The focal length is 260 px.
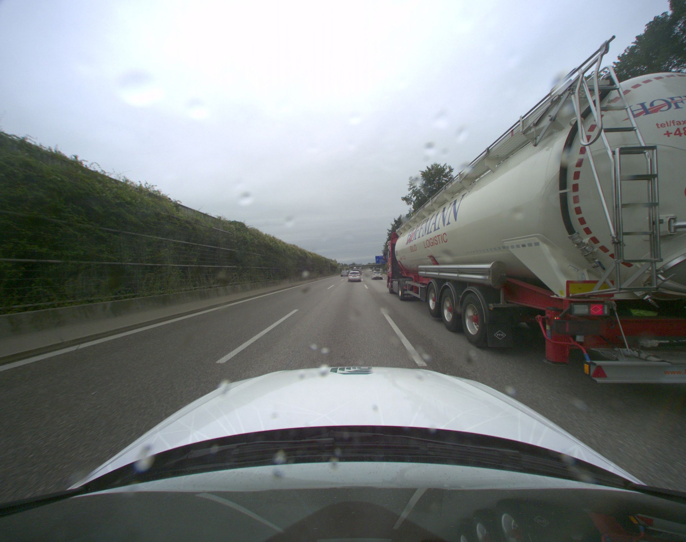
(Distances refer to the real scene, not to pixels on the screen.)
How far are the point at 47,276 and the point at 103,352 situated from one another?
329 centimetres

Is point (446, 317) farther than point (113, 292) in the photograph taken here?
No

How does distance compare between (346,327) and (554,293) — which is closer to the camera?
(554,293)

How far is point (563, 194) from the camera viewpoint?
2840mm

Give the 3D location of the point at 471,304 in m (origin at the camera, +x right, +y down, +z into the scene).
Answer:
(2.48, 0.70, 5.13)

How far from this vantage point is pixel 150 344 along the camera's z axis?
5.55 metres

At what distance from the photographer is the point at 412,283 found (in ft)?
33.7

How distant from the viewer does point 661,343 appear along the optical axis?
7.73ft

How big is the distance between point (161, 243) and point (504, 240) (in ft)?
37.6

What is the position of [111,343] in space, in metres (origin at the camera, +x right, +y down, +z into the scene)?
(-5.22, 1.61, 5.66)

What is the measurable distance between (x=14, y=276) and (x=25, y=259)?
412 mm

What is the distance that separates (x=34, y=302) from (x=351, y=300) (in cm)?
1019

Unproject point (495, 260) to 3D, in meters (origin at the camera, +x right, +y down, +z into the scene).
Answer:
(2.75, -0.17, 4.79)

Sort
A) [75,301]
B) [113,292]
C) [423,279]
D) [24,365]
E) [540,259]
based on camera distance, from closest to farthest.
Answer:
1. [540,259]
2. [24,365]
3. [75,301]
4. [113,292]
5. [423,279]

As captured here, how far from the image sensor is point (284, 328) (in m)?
6.79

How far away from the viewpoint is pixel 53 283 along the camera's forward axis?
649 centimetres

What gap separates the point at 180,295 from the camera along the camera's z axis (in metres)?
9.90

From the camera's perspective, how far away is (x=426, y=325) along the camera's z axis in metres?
6.92

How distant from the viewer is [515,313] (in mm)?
3768

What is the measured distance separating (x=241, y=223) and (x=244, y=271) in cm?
357

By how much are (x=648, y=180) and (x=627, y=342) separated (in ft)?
4.69

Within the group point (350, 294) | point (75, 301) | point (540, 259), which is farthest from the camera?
point (350, 294)

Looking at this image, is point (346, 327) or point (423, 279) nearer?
point (346, 327)
